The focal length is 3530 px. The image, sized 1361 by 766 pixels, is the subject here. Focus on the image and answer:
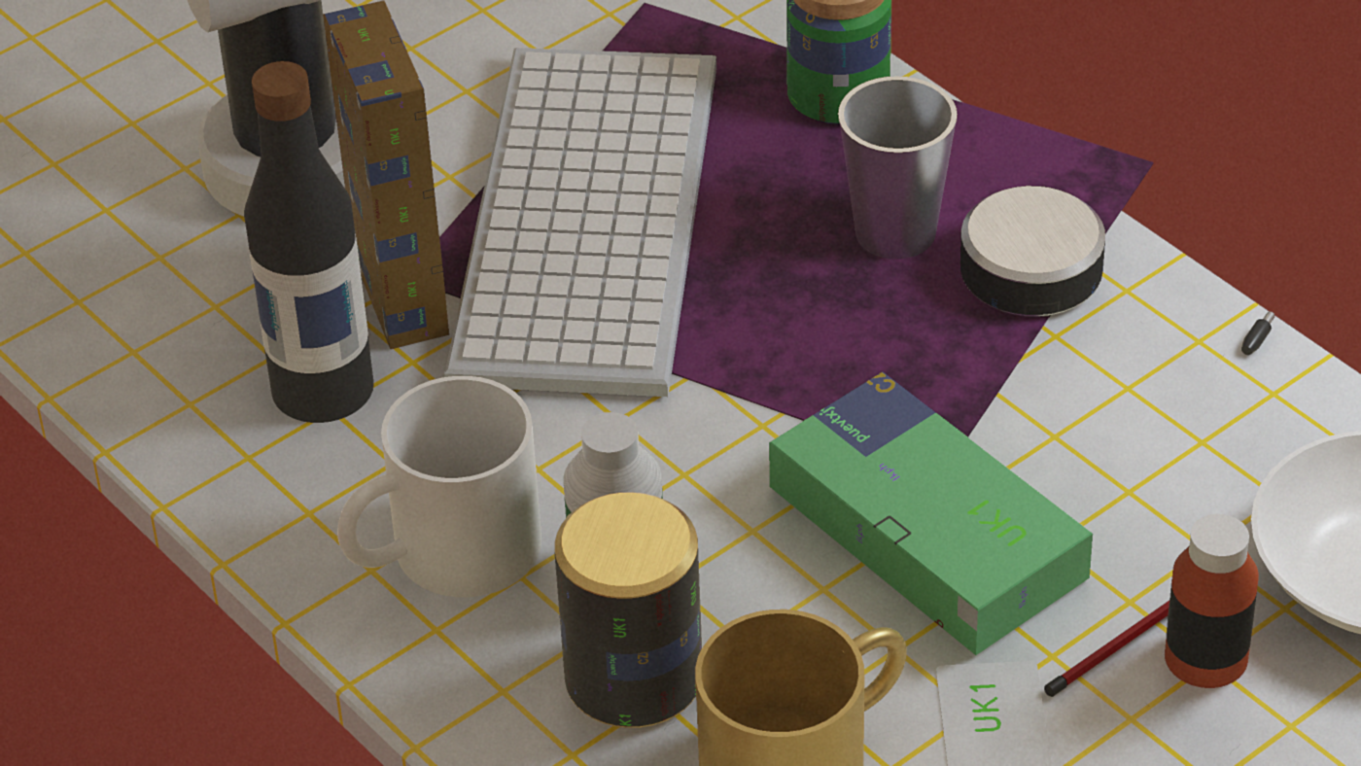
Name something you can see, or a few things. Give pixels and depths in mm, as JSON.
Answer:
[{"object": "can", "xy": [1032, 251], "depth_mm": 2073}, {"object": "box", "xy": [388, 172], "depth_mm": 1990}]

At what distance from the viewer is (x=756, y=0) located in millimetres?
2310

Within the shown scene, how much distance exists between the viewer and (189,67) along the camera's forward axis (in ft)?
7.47

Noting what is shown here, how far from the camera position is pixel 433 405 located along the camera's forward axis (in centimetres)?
194.0

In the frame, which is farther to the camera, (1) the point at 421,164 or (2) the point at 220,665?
(2) the point at 220,665

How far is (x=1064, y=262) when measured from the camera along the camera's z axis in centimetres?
206.5

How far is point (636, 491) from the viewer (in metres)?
1.87

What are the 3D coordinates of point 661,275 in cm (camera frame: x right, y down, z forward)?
(-1.1, -6.4, 209.4)

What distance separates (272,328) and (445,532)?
7.06 inches

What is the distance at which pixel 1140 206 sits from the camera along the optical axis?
136.73 inches

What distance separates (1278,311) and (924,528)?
1.52 metres

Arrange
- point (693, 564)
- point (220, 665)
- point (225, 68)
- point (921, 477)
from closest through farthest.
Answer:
point (693, 564) → point (921, 477) → point (225, 68) → point (220, 665)

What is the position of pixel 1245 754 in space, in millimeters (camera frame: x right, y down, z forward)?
(295, 194, 1841)

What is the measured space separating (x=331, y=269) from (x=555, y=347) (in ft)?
0.51

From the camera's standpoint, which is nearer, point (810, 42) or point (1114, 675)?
point (1114, 675)

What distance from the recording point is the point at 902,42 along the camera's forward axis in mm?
3669

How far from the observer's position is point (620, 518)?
1.82m

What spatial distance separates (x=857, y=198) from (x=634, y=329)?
0.520 ft
